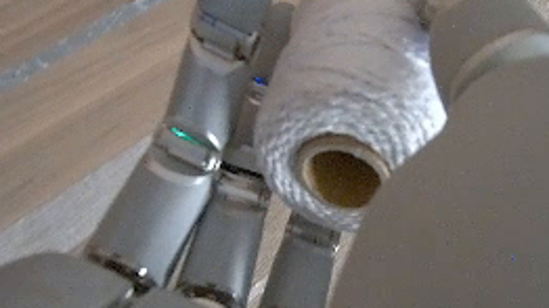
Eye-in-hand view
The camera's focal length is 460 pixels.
How far from the camera would you say the white spool at pixel (346, 82) is (centimetres)? Leave out the unit.
10.3
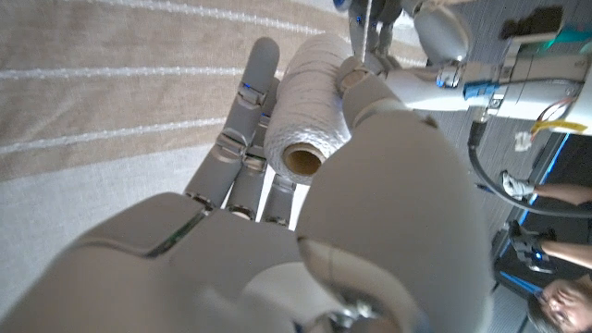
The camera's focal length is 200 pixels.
How far from the camera would you say the spool at pixel (310, 110) is (centimetres)? Leave out the unit.
10.4
